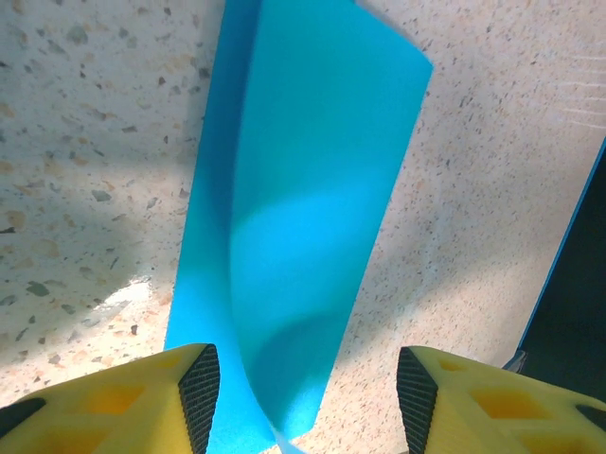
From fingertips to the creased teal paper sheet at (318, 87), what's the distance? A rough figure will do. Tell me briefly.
Looks like 86 mm.
